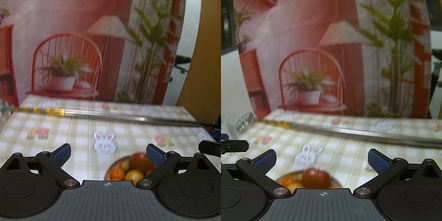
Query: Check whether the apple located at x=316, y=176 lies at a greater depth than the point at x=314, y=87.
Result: no
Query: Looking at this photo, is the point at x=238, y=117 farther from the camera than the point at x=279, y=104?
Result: yes
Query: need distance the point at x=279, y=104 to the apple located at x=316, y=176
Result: ~30.3 inches
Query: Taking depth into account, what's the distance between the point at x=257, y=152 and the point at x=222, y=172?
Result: ~18.1 inches
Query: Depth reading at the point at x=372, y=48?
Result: ~25.7 inches
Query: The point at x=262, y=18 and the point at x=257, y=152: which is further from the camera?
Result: the point at x=262, y=18
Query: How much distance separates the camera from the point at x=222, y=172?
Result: ~2.2 inches
